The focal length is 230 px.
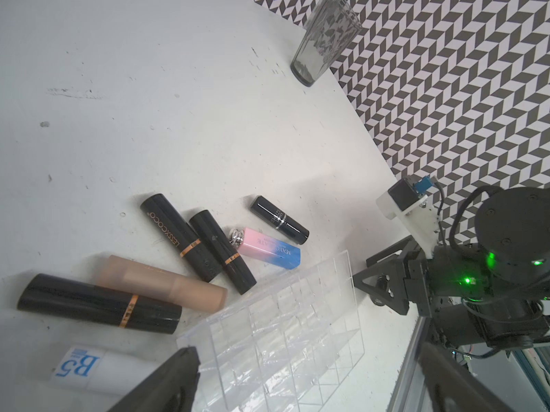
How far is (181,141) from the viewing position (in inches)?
10.66

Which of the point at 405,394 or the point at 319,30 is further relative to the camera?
the point at 319,30

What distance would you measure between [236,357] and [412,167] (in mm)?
632

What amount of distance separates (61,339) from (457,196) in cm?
73.9

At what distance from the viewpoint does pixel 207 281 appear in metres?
0.21

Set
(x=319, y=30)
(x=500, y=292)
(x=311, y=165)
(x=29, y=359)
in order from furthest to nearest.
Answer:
(x=319, y=30) → (x=311, y=165) → (x=500, y=292) → (x=29, y=359)

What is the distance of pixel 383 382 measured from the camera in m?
0.27

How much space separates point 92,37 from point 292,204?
270 mm

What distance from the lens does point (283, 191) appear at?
0.33m

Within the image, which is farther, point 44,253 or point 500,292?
point 500,292

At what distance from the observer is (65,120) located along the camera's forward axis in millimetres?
216

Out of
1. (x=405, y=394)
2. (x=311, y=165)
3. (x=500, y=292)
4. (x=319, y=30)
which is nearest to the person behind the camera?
(x=500, y=292)

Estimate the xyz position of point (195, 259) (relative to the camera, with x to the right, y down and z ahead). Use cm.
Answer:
(-6.6, 4.4, 20.5)

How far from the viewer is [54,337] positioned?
5.91 inches

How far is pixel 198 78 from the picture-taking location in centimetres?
33.8

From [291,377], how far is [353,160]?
428 millimetres

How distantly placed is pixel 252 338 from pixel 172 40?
36.8cm

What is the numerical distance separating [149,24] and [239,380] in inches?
15.85

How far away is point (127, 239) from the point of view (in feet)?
0.64

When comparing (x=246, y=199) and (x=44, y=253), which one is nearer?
(x=44, y=253)

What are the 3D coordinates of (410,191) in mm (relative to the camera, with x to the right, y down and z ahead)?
(159, -15, 255)

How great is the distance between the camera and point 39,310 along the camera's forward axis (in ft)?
0.48

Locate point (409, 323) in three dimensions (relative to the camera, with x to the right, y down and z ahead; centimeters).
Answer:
(22.5, 18.3, 35.2)
